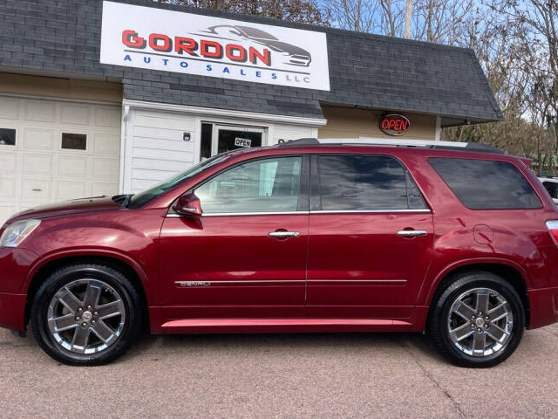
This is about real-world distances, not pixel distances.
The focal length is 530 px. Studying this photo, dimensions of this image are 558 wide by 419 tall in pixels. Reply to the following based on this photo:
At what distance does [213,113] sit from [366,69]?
370 cm

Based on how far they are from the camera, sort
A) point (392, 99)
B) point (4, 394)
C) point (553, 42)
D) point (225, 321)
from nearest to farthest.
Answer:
point (4, 394), point (225, 321), point (392, 99), point (553, 42)

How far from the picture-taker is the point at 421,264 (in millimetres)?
4271

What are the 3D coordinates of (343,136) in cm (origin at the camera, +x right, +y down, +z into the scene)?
(142, -161, 1176)

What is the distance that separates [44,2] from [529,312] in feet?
31.0

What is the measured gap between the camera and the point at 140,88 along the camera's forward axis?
9.30 metres

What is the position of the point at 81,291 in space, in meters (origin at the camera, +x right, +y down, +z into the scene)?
(-1.50, 0.62, 4.04)

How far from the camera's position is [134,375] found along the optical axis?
12.9 feet

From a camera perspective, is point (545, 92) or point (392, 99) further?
point (545, 92)

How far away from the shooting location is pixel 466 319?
436 centimetres

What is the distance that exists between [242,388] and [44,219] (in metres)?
1.97

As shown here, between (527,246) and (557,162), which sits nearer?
(527,246)

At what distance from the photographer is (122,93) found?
10.0 metres

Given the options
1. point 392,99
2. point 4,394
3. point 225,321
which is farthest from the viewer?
point 392,99

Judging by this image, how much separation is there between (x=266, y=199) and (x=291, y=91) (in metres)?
6.59

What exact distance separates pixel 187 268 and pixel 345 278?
123 centimetres

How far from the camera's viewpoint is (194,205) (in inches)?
156

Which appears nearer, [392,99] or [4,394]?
[4,394]

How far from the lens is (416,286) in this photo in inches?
169

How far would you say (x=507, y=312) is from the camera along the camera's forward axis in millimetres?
4387

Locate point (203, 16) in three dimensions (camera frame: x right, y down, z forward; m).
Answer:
(-1.49, -3.81, 10.42)

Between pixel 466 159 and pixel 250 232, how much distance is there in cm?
201

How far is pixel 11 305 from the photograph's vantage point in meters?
3.96
